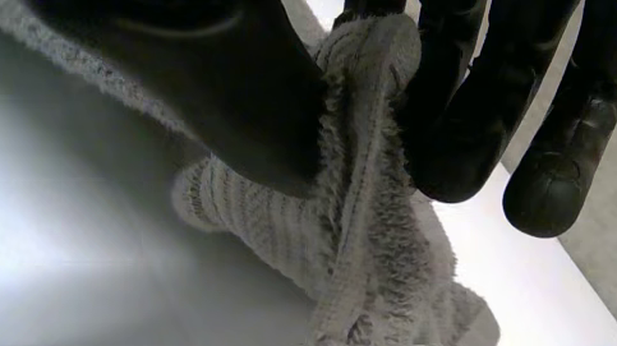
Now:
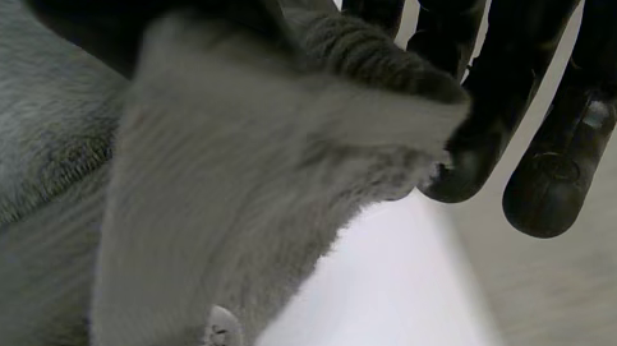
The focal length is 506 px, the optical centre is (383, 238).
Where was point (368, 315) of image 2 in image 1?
[541, 345]
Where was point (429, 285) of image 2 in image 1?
[575, 310]
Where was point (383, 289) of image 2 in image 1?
[543, 317]
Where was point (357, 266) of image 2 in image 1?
[516, 297]
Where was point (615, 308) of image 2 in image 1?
out of view
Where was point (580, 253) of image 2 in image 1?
out of view
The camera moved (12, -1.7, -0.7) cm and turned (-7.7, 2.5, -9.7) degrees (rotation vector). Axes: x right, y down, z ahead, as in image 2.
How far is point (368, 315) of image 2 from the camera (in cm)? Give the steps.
In image 1: (541, 345)
Lens distortion: small
Without the rotation = (541, 345) rotated by (7.7, -2.5, 9.7) degrees = (500, 297)
Parallax in x = 500 - 368 = 132 px
Pixels from centre = 500 - 383 = 117 px
Depth = (focal length * move right - pixels from centre * move ahead) / parallax = (506 * 12 - 117 * (-0.7)) / 132 = (6072 - (-81.9)) / 132 = 6153.9 / 132 = 46.6 cm
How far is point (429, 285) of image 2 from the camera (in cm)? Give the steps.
In image 1: (575, 310)
Lens distortion: small
Without the rotation = (575, 310) rotated by (7.7, -2.5, 9.7) degrees = (539, 270)
Parallax in x = 539 - 429 = 110 px
Pixels from centre = 539 - 383 = 156 px
Depth = (focal length * move right - pixels from centre * move ahead) / parallax = (506 * 12 - 156 * (-0.7)) / 110 = (6072 - (-109.2)) / 110 = 6181.2 / 110 = 56.2 cm
